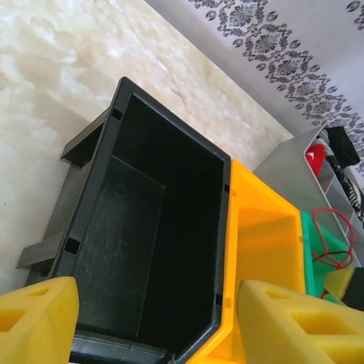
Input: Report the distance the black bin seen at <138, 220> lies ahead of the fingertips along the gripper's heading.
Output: Close to 16.3 cm.
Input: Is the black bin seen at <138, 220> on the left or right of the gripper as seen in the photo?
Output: Easy: left.
